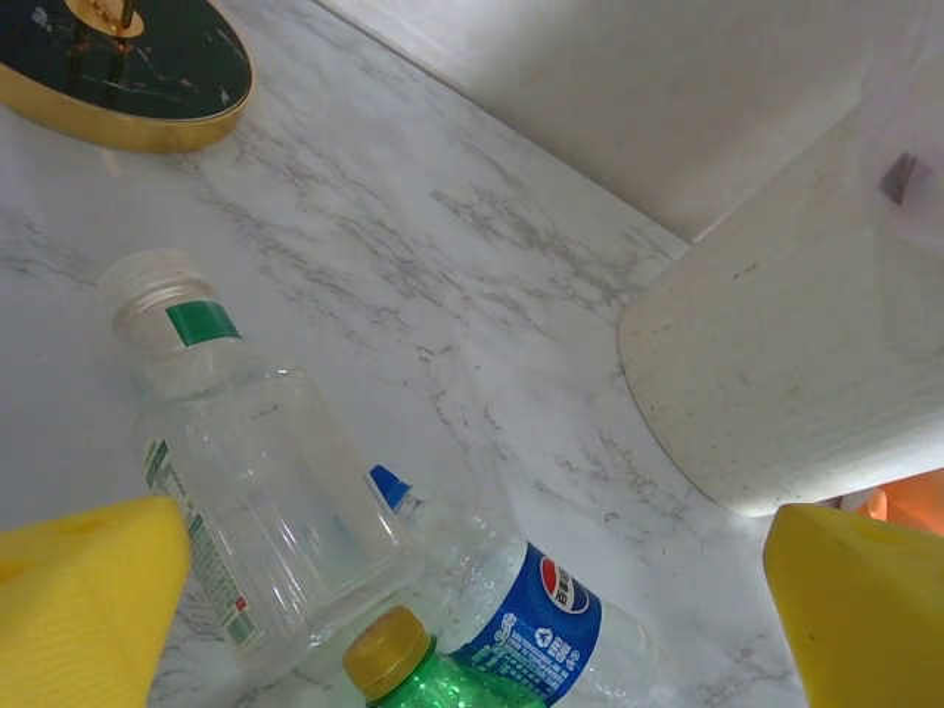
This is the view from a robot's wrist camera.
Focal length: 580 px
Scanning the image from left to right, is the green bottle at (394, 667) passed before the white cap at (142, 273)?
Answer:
no
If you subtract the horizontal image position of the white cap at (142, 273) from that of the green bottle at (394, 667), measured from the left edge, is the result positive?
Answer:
yes
